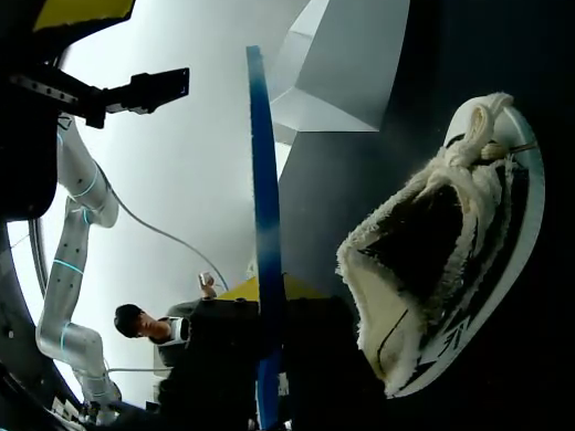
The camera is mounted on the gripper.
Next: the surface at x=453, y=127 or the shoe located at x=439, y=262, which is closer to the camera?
the shoe located at x=439, y=262
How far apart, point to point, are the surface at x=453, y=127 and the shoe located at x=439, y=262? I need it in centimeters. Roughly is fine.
roughly 11 cm
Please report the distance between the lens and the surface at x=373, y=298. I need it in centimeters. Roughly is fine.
roughly 15 cm
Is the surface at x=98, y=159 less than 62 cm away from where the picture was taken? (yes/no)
no
